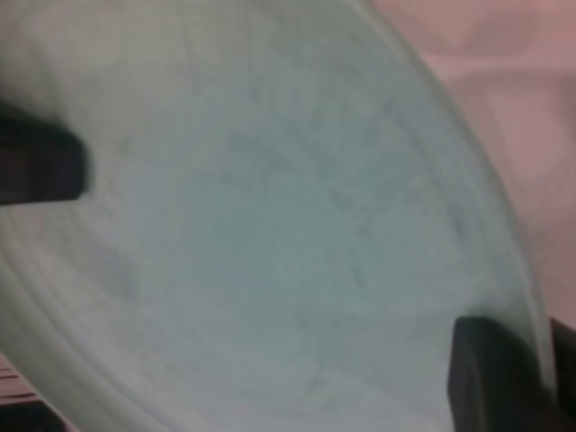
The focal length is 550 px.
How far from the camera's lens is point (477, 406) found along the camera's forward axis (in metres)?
0.089

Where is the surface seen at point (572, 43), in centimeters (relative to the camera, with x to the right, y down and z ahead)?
(10.5, -6.4, 20.0)

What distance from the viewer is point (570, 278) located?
0.193 metres

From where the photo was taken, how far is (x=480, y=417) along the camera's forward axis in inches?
3.38

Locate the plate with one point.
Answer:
(269, 225)

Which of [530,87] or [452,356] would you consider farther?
[530,87]

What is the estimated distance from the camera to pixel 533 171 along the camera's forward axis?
0.675ft

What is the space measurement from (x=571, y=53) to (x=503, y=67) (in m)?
0.026

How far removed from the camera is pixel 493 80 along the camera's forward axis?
0.221m

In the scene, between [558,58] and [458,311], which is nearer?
[458,311]

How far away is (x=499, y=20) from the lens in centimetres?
22.2

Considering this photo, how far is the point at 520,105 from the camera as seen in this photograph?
21.2cm

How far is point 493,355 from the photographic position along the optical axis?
0.104 metres

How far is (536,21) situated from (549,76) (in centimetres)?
2.3

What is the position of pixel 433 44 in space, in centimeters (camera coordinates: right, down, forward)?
(6.6, -7.8, 24.4)

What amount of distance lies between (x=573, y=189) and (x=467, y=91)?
0.061m
